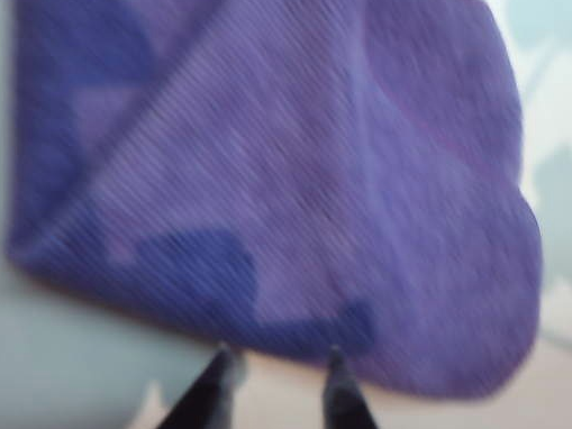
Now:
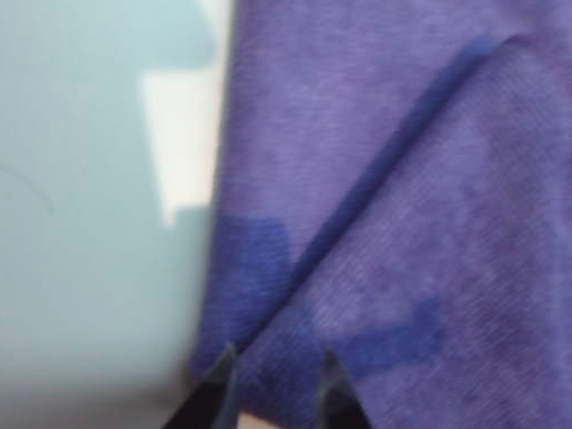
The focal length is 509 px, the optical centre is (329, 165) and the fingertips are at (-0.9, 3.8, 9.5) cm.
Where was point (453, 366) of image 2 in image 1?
[271, 221]
